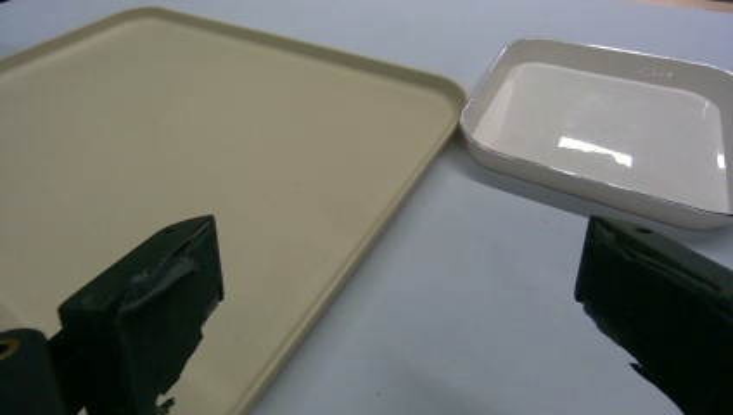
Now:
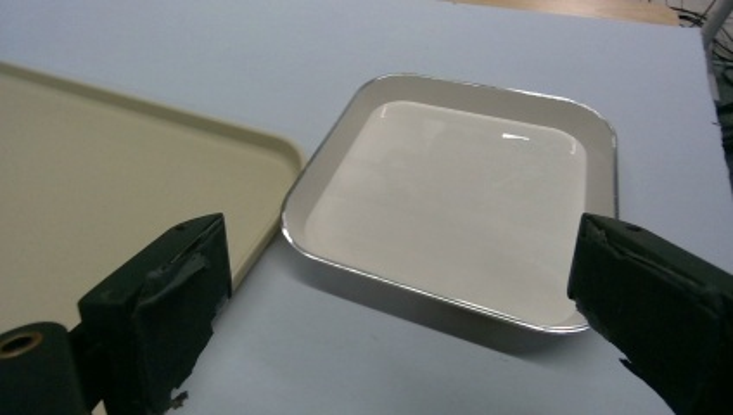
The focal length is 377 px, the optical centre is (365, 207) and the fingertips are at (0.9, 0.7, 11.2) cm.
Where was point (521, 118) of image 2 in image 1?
[651, 80]
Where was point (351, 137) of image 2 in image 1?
[498, 85]
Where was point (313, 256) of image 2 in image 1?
[488, 149]
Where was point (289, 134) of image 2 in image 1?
[451, 74]
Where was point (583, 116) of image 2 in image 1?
[718, 80]
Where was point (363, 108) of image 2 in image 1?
[507, 64]
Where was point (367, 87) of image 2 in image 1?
[512, 46]
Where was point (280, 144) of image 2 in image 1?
[443, 83]
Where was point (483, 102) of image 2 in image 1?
[614, 65]
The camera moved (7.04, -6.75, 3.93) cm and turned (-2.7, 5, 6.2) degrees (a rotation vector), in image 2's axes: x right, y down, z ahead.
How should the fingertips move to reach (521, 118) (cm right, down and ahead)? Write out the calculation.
In image 1: (651, 80)
Lens distortion: small
With the camera's turn undone = (651, 80) rotated by (2.7, -5, -6.2) degrees = (592, 40)
Parallax in y = 40 − 118 = -78 px
Pixels from centre = 40 − 207 = -167 px
Depth = (focal length × move down − pixels from centre × move ahead) ÷ parallax = (377 × (-6.75) − (-167) × 3.93) ÷ (-78) = (-2544.75 − (-656.31)) ÷ (-78) = -1888.44 ÷ (-78) = 24.2 cm
Right of the camera = (x − centre x) × depth ÷ focal length = (521 − 365) × 24.2 ÷ 377 = 10.0 cm
Down from the camera = (y − centre y) × depth ÷ focal length = (118 − 207) × 24.2 ÷ 377 = -5.7 cm
From the fingertips = (right, down, depth) − fingertips = (10.0, -5.7, 24.2) − (0.9, 0.7, 11.2) = (9.1, -6.4, 13.0) cm
Between the fingers? no
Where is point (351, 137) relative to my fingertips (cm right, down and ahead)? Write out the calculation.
In image 1: (498, 85)
Lens distortion: small
With the camera's turn undone = (498, 85) rotated by (2.7, -5, -6.2) degrees = (449, 57)
Parallax in x = 449 − 351 = 98 px
Pixels from centre = 449 − 365 = 84 px
Depth = (focal length × move right − pixels from centre × move ahead) ÷ parallax = (377 × 7.04 − 84 × 3.93) ÷ 98 = (2654.08 − 330.12) ÷ 98 = 2323.96 ÷ 98 = 23.7 cm
Right of the camera = (x − centre x) × depth ÷ focal length = (351 − 365) × 23.7 ÷ 377 = -0.9 cm
Down from the camera = (y − centre y) × depth ÷ focal length = (137 − 207) × 23.7 ÷ 377 = -4.4 cm
From the fingertips = (right, down, depth) − fingertips = (-0.9, -4.4, 23.7) − (0.9, 0.7, 11.2) = (-1.8, -5.1, 12.5) cm
Between the fingers? no
